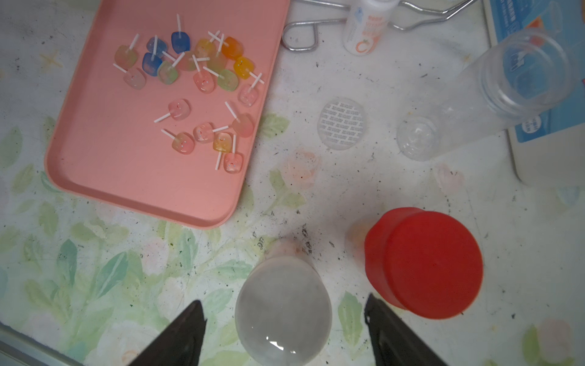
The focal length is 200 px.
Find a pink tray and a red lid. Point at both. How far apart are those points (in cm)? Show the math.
Pink tray: at (112, 160), depth ≈ 24.1 cm
Red lid: at (433, 264), depth ≈ 13.1 cm
Difference across the image ≈ 31.0 cm
Depth difference = 24.1 − 13.1 = 11.0 cm
Distance = √(difference across the image² + depth difference²) = √(31.0² + 11.0²) = 32.9 cm
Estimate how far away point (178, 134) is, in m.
0.242
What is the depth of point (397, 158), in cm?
24.8
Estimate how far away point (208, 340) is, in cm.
22.3
